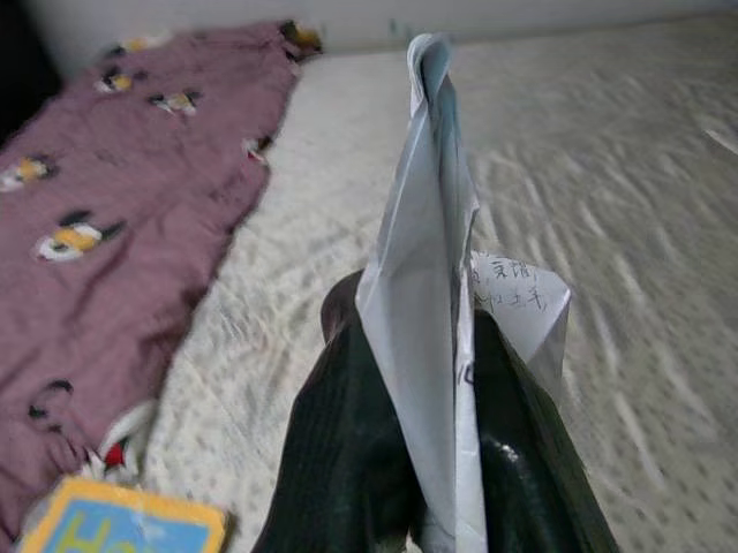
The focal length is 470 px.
Determine the distance from point x=119, y=460 to the folded paper at pixel x=432, y=265. Round it. around 47 cm
hey which is further back, the folded paper at pixel x=432, y=265 or point x=99, y=82 point x=99, y=82
What distance is point x=657, y=235 from the camera at? Round it. around 60 cm
the depth at point x=684, y=292? Round it. around 53 cm
Please estimate how far point x=629, y=205 lies from point x=684, y=292. Round it. around 17 cm
From the camera's point of view, is point x=119, y=460 more than 30 cm away? Write 1 for yes and 0 for no. 1
